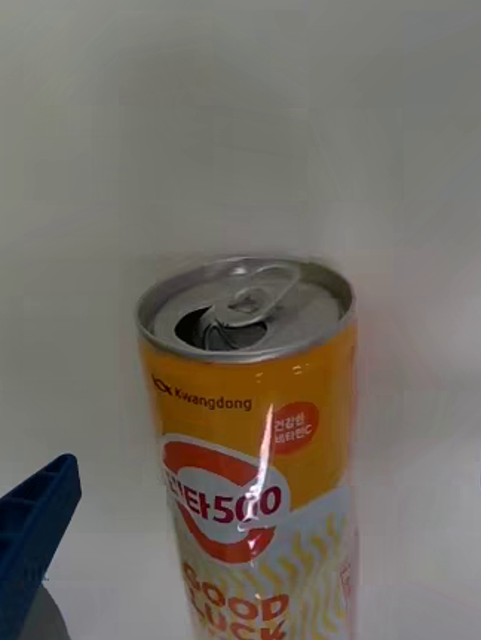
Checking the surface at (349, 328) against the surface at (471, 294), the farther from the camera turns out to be the surface at (471, 294).
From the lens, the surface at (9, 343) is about 8.2 inches away.
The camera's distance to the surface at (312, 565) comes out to 6.0 inches.
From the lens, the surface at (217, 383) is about 4.8 inches away.
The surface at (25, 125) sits 6.5 inches from the camera.
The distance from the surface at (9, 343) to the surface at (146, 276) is 2.5 inches.
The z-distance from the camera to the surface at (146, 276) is 7.0 inches.
